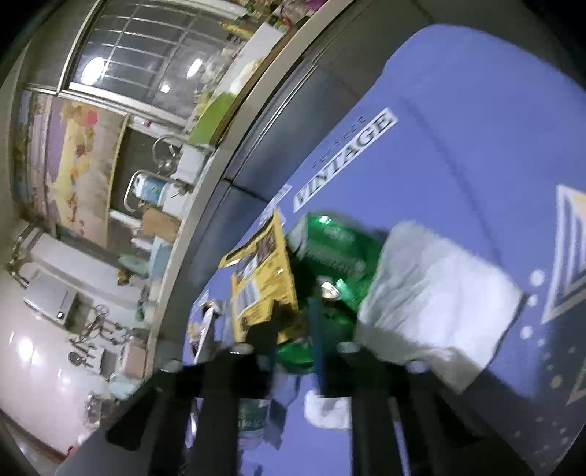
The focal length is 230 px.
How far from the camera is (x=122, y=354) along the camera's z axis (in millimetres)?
977

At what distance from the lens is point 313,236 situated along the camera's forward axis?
129 millimetres

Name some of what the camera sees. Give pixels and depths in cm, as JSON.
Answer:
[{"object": "yellow packet", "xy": [264, 278], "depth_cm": 15.4}, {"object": "word VINTAGE", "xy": [344, 161], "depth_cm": 22.7}, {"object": "green foil wrapper", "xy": [337, 253], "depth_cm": 12.6}, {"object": "crumpled white tissue", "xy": [436, 297], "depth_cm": 9.8}]

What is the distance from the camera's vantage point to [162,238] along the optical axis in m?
1.226

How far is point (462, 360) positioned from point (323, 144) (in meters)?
0.293

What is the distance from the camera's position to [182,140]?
819 mm

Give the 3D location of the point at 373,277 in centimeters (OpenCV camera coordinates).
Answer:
(4.4, 1.5, 12.1)

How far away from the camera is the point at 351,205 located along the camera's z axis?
7.75 inches

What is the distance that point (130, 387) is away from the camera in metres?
0.907

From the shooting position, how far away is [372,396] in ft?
0.178

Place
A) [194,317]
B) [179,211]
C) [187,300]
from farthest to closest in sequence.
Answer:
[179,211] > [187,300] > [194,317]

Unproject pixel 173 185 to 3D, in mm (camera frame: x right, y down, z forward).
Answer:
(-570, -301, 904)

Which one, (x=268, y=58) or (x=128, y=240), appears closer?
(x=268, y=58)

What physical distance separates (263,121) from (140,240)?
52.23 inches

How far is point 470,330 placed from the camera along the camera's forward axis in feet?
0.255

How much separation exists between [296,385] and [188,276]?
731 millimetres

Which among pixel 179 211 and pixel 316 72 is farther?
pixel 179 211

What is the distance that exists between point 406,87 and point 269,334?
251mm
